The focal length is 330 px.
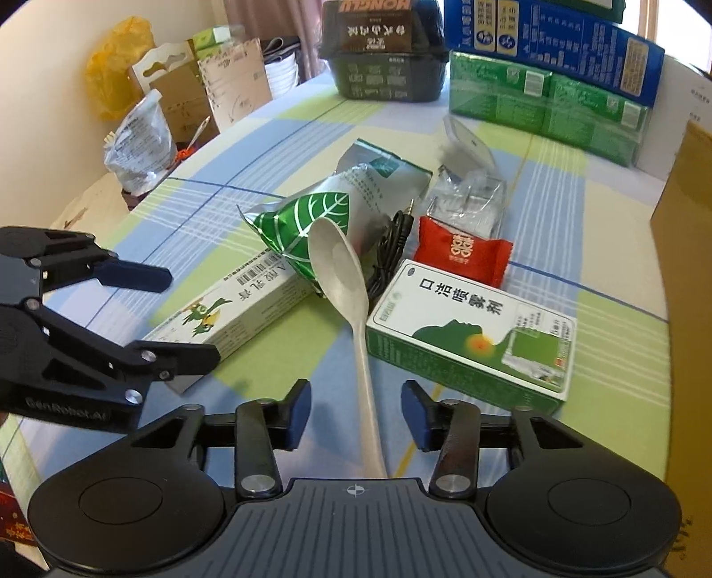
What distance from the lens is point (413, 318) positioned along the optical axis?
0.173m

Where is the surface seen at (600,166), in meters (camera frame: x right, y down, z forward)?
(0.299, -0.173, 0.298)

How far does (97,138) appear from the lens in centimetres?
103.0

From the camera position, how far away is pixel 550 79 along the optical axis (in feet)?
0.896

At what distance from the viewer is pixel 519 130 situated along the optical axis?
1.154ft

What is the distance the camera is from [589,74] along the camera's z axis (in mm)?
240

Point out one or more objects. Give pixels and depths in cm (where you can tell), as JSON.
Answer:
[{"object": "white spoon", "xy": [338, 267], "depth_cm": 18.1}, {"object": "silver-green foil bag", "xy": [312, 214], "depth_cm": 19.9}, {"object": "clear plastic case", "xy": [472, 196]}, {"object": "red packet", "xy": [463, 258], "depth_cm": 19.8}, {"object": "black cable", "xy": [392, 249]}, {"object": "green-and-white spray box", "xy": [467, 334], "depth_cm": 16.3}]

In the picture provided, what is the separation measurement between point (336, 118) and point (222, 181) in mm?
183

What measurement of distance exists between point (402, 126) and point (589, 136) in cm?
24.3

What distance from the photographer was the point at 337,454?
0.161 meters

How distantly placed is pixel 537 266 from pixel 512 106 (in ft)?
0.828

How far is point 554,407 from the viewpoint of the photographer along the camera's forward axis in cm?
14.1

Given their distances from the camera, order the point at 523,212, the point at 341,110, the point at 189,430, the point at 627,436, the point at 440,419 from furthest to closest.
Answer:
the point at 341,110
the point at 523,212
the point at 627,436
the point at 440,419
the point at 189,430

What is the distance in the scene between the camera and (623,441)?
0.449ft

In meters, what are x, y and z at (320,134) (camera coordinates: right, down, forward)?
(-0.043, -0.219, 0.380)

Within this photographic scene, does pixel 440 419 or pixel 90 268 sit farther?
pixel 90 268

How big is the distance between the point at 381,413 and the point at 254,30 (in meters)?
1.928

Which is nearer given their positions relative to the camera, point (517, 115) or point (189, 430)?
point (189, 430)
